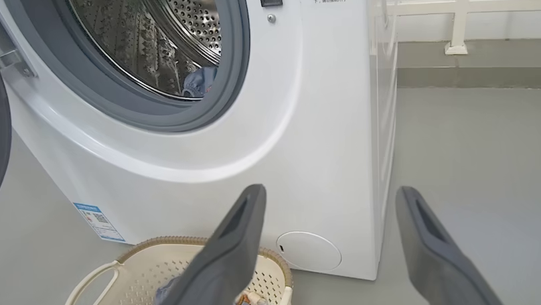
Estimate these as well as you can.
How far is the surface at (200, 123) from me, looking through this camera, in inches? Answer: 17.7 inches
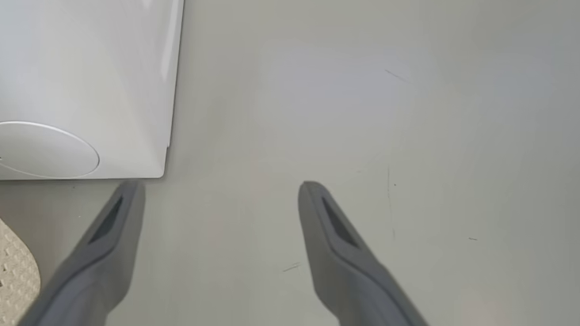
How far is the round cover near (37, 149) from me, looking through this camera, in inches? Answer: 12.2 inches
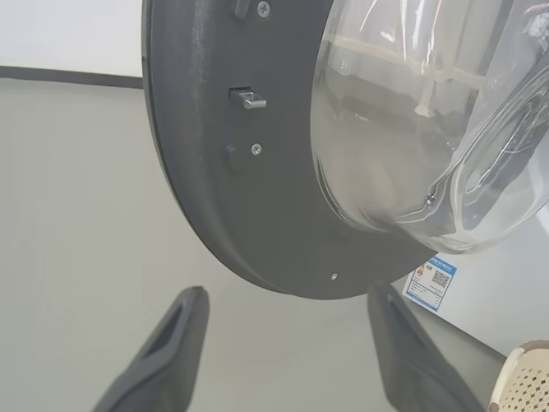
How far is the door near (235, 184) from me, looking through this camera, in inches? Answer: 9.9 inches
